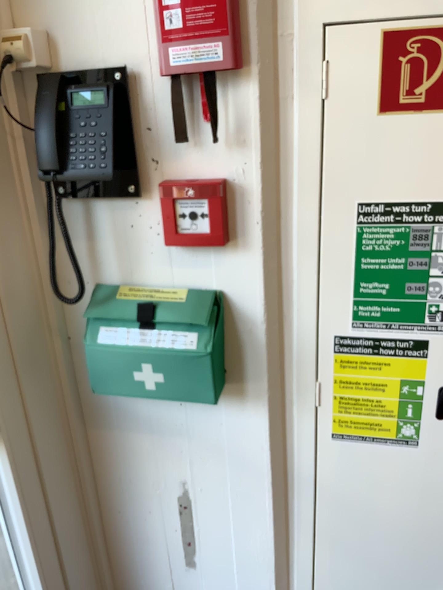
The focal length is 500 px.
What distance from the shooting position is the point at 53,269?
117cm

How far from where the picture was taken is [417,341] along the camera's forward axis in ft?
3.56

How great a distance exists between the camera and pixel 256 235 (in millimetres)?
1039

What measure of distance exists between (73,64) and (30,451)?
2.81ft

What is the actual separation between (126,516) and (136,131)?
3.49ft

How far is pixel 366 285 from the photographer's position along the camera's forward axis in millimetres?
1069

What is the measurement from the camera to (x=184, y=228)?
3.41 ft

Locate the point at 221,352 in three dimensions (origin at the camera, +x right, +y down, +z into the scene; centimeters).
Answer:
(0, 15, 117)

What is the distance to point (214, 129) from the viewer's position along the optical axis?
0.98 metres

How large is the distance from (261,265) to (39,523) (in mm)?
826

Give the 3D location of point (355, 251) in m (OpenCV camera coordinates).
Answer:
(0.28, -0.08, 1.05)

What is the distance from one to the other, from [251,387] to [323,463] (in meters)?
0.29

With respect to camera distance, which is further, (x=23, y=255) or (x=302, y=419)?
(x=302, y=419)

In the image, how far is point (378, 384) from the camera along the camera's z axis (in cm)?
115

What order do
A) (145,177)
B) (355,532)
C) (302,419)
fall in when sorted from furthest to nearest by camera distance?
(355,532)
(302,419)
(145,177)

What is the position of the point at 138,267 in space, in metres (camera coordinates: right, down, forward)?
(-0.19, -0.05, 1.13)

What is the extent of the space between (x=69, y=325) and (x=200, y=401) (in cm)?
38

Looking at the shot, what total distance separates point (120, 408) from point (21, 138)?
690 mm

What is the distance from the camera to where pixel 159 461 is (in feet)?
4.36

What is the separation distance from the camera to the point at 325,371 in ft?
3.80

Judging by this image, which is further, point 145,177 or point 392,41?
point 145,177

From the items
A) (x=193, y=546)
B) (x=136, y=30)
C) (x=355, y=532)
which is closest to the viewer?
(x=136, y=30)

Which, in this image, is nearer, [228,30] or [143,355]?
[228,30]
